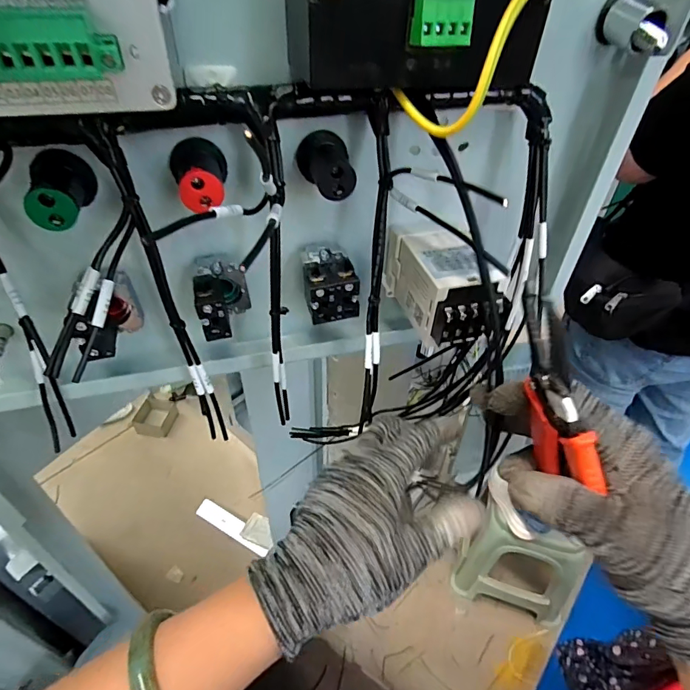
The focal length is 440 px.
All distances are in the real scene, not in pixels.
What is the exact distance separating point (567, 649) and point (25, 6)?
1.436 metres

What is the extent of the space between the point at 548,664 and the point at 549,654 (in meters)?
0.050

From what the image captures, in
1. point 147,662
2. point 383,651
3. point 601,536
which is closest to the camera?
point 601,536

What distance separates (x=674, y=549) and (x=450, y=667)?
1.557 m

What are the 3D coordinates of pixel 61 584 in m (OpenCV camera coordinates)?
(-0.285, 0.241, 0.446)

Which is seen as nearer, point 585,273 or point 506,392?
point 506,392

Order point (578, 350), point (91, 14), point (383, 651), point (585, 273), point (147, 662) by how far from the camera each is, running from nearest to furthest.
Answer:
point (91, 14) < point (147, 662) < point (585, 273) < point (578, 350) < point (383, 651)

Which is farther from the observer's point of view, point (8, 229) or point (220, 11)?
point (8, 229)

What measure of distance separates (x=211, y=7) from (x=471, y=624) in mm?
1760

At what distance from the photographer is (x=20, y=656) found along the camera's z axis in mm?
420

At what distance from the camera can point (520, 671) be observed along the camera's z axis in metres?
1.433

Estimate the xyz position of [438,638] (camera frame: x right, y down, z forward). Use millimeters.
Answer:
(309, 966, 1459)

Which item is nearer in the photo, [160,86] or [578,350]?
[160,86]

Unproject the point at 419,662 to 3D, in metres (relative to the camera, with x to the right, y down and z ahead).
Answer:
(0.241, 1.027, 1.433)

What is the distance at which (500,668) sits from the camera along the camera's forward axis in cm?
144.6

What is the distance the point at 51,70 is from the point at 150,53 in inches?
1.13

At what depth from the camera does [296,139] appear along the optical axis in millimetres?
241

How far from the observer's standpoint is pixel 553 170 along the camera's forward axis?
0.296 m

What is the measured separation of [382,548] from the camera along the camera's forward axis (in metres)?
0.231

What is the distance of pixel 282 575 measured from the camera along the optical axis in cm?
23.3

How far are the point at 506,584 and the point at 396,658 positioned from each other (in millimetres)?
454

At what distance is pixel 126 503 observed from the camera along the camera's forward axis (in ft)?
6.328

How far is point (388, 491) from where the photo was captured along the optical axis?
243mm
